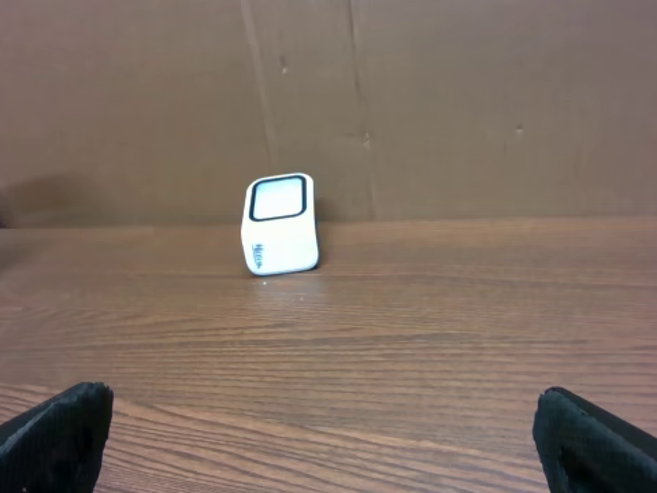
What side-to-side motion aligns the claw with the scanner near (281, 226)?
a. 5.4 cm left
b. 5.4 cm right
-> a.
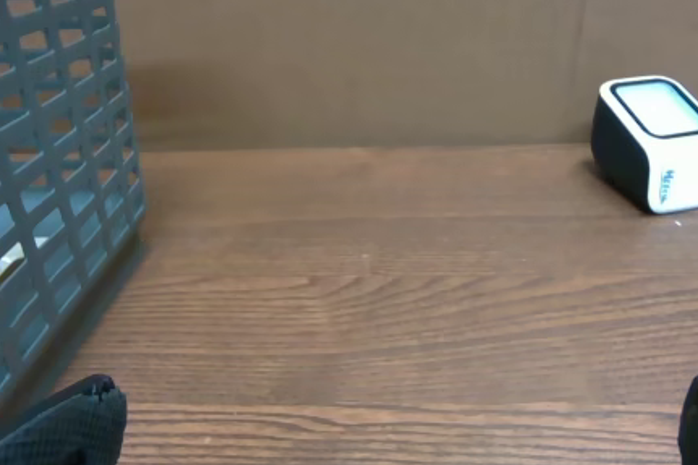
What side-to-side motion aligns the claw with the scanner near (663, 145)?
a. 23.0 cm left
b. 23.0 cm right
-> b.
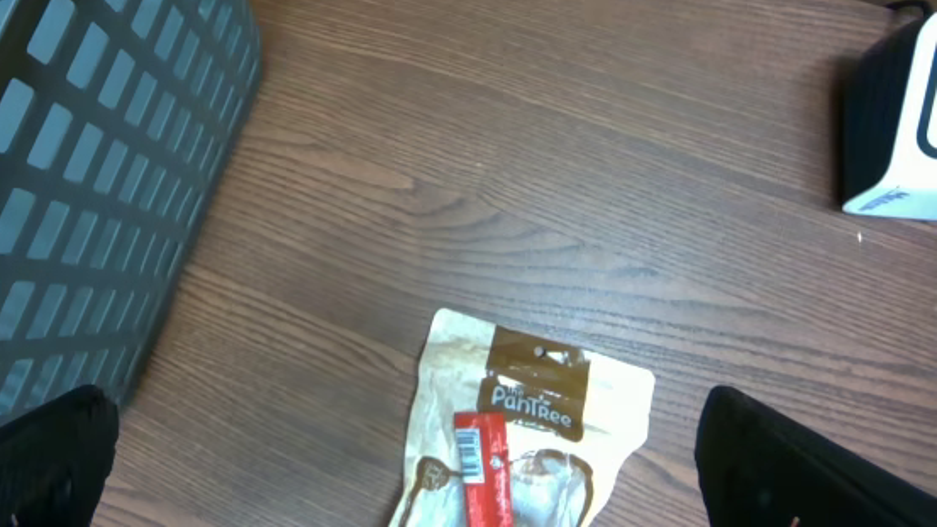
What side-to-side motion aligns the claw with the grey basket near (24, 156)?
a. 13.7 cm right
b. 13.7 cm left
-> b.
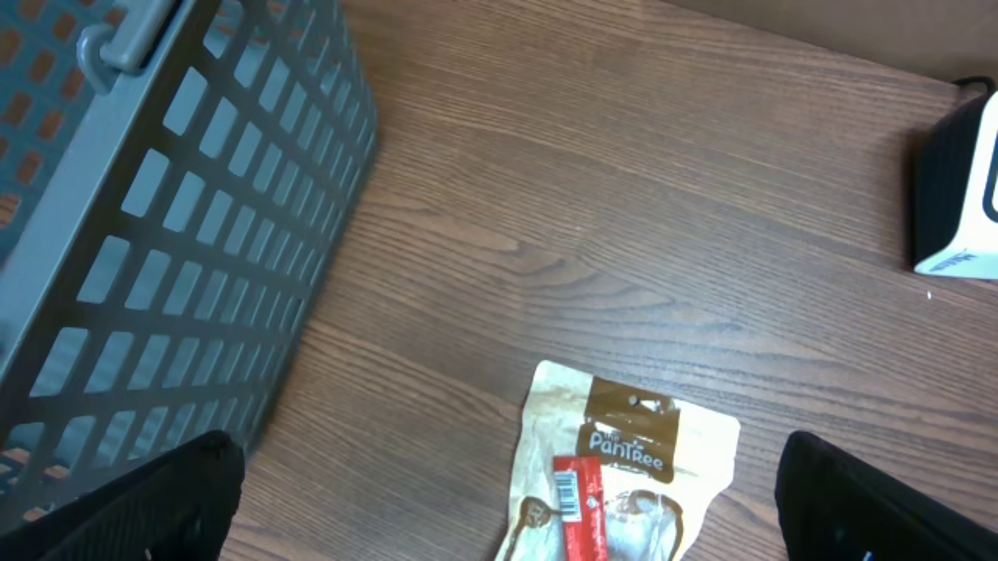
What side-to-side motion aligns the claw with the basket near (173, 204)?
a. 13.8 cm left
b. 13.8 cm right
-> a.
